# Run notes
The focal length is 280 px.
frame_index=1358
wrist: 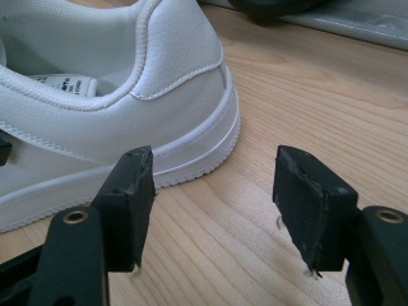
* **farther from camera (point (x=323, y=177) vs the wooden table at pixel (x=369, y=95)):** the wooden table at pixel (x=369, y=95)
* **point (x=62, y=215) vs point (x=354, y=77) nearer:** point (x=62, y=215)
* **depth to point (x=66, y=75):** 170 mm
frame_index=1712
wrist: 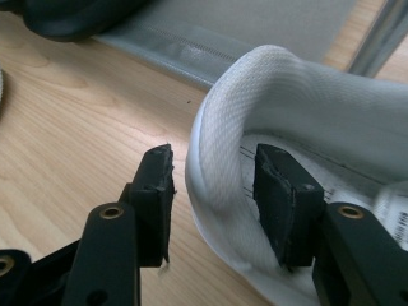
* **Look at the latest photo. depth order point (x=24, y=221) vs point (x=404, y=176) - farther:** point (x=24, y=221)
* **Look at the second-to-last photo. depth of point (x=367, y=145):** 160 mm
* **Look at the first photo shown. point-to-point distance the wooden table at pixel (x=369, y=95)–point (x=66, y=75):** 190 mm
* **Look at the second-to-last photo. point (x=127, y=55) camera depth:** 167 mm
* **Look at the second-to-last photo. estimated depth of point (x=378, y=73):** 185 mm
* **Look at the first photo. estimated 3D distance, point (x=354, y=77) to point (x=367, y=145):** 54 mm
